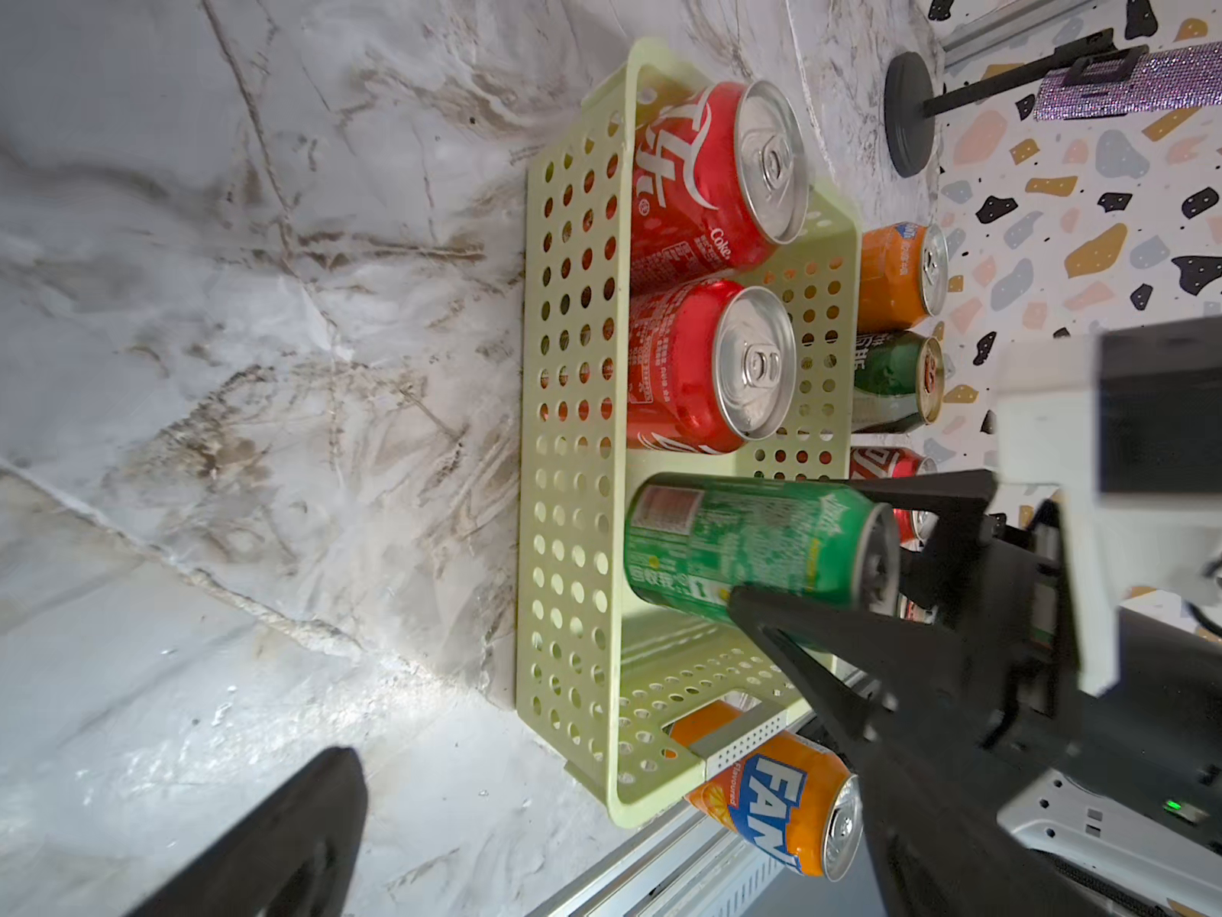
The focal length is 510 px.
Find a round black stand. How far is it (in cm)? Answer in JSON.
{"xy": [906, 84], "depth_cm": 54.4}
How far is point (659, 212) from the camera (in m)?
0.206
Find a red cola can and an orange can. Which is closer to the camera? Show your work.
Red cola can: pixel (722, 189), depth ≈ 19.2 cm
Orange can: pixel (906, 253), depth ≈ 32.7 cm
Comparison: 19.2 < 32.7
Closer to the camera: red cola can
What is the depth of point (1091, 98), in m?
0.454
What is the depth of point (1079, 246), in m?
0.640
